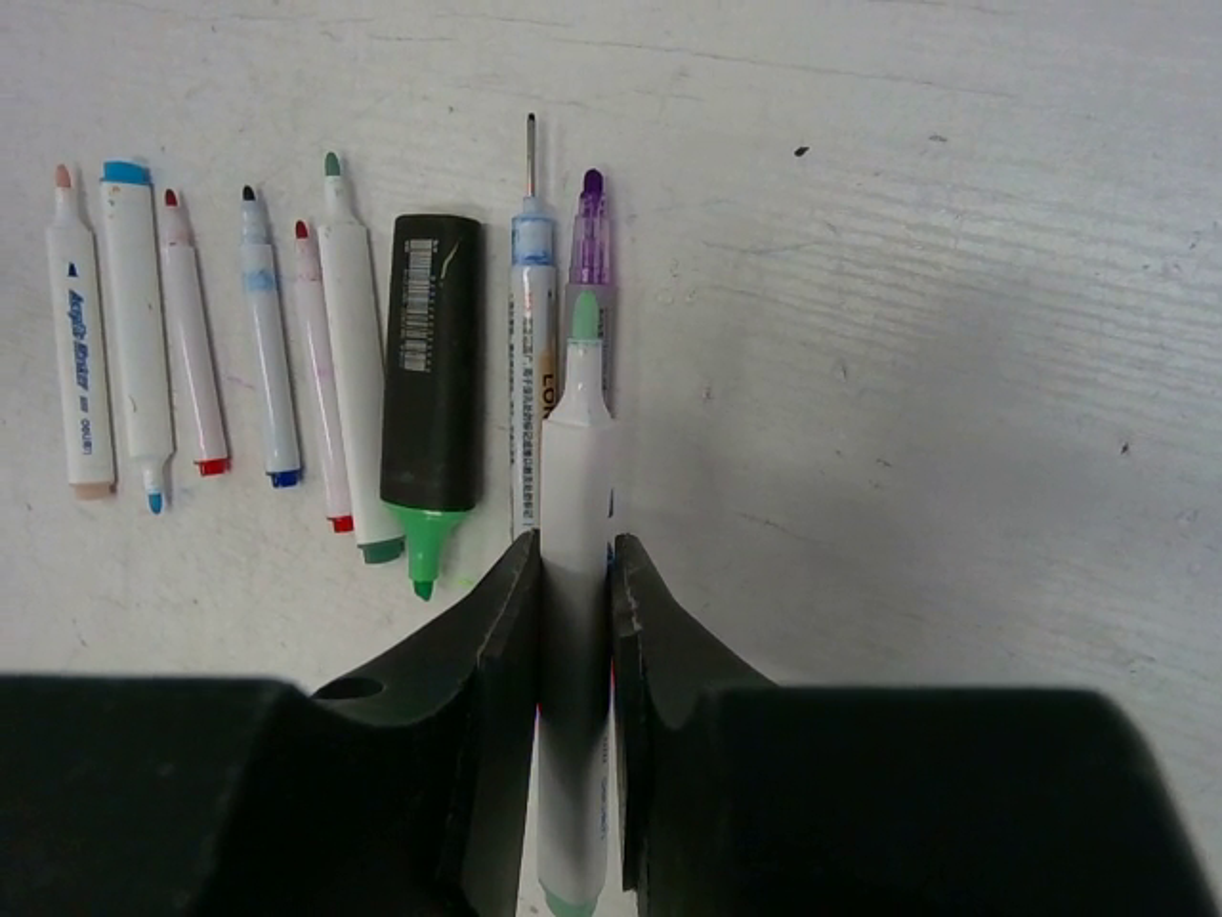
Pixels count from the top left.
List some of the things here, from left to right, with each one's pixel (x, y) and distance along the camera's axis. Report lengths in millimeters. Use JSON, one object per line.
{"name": "white red-tipped marker", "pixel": [189, 339], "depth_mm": 231}
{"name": "white red-tipped marker", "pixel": [310, 306], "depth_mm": 208}
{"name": "black green highlighter", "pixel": [432, 447], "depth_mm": 189}
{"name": "white blue pen", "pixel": [533, 365], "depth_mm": 179}
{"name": "purple pen", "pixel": [590, 249], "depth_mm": 174}

